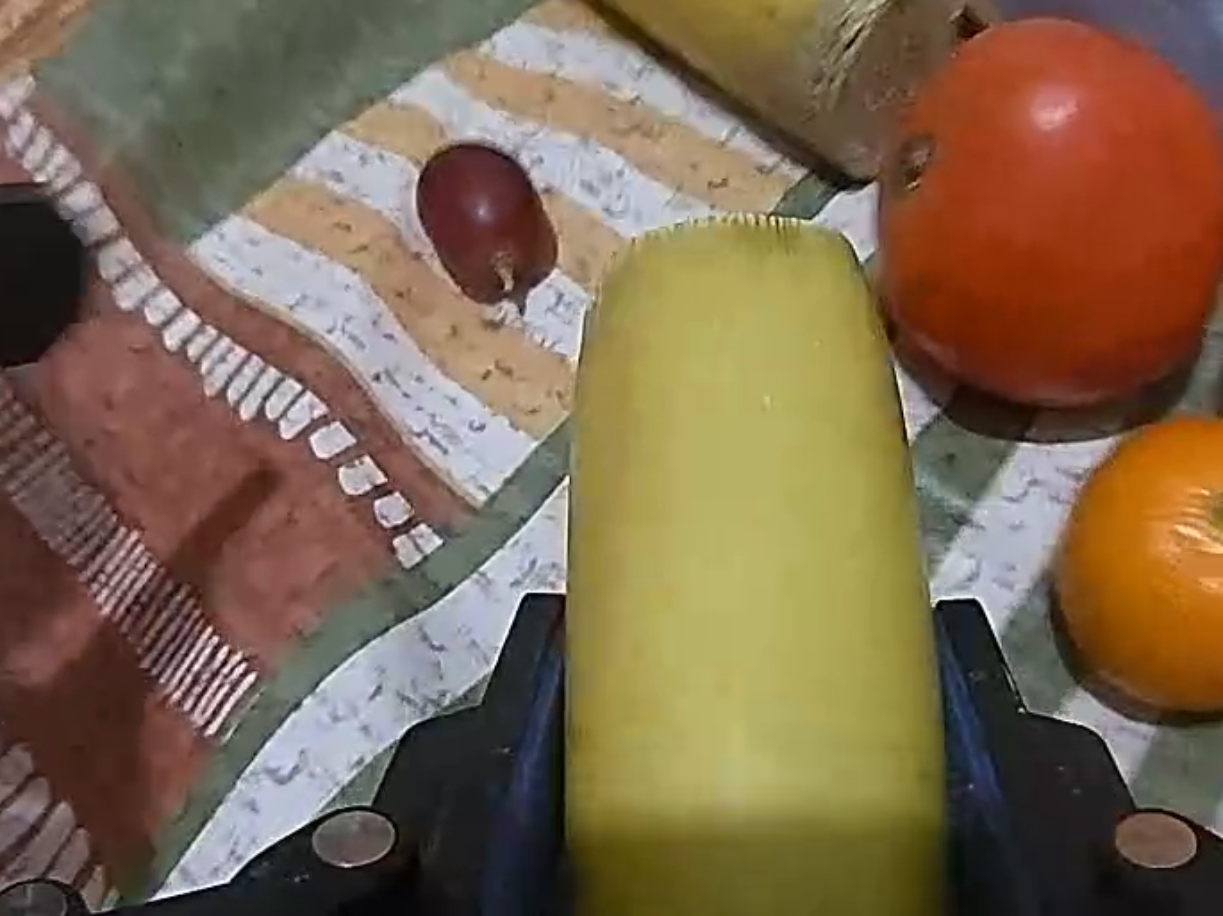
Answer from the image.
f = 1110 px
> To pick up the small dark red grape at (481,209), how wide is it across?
0.018 m
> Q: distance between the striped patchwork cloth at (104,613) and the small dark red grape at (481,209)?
0.082 m
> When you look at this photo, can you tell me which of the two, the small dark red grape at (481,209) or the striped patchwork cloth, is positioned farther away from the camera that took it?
the small dark red grape
